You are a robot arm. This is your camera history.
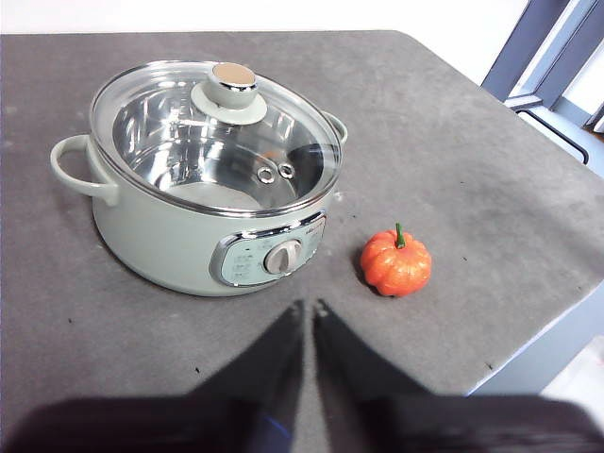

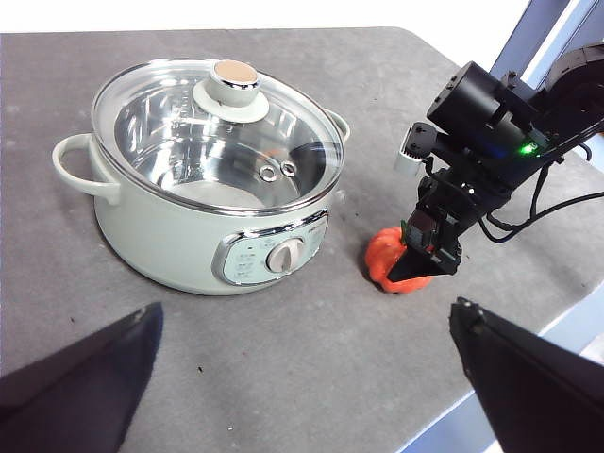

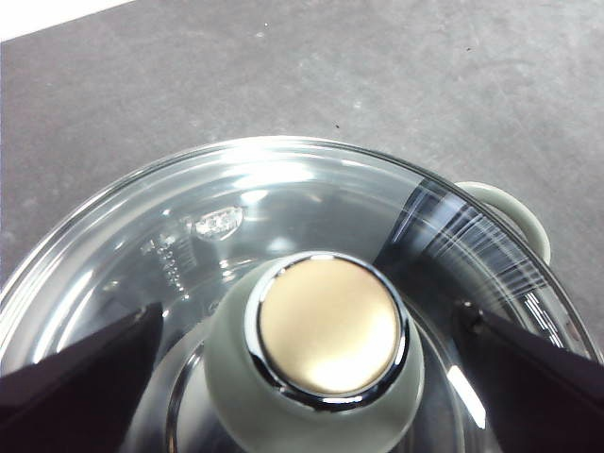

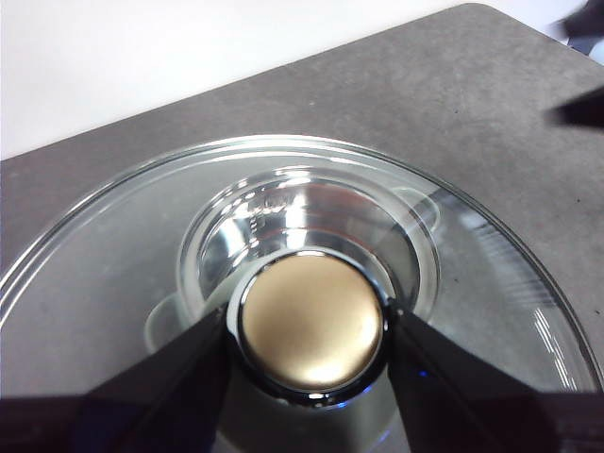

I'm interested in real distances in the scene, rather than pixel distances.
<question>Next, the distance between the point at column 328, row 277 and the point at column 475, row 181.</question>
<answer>The distance is about 60.3 cm.</answer>
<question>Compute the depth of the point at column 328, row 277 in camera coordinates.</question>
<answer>11.6 cm or so.</answer>
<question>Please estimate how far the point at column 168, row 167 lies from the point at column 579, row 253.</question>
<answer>57.2 cm or so.</answer>
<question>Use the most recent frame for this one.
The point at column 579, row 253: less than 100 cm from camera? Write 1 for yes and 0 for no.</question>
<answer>1</answer>
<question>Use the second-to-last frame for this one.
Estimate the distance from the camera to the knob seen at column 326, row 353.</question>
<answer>Around 11.9 cm.</answer>
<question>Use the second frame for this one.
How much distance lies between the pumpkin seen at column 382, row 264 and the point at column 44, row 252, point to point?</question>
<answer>Just about 35.3 cm.</answer>
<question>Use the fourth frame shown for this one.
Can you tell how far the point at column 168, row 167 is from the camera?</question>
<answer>Estimated at 19.5 cm.</answer>
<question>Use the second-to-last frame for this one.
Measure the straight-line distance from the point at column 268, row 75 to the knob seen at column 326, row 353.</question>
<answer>41.1 cm</answer>
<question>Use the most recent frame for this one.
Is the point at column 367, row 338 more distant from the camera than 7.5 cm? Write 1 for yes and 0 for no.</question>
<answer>1</answer>
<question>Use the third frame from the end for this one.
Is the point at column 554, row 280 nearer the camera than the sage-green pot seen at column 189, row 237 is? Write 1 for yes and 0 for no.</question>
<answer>0</answer>
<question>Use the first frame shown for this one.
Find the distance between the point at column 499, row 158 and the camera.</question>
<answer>I'd estimate 82.8 cm.</answer>
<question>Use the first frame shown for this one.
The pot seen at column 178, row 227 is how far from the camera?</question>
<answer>About 35.4 cm from the camera.</answer>
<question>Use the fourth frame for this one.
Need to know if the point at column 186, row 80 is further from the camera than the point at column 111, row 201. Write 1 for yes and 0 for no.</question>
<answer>1</answer>
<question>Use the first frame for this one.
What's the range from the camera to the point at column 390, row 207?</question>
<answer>Maybe 63.6 cm.</answer>
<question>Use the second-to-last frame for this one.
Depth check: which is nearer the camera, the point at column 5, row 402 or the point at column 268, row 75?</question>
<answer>The point at column 5, row 402 sits closer.</answer>
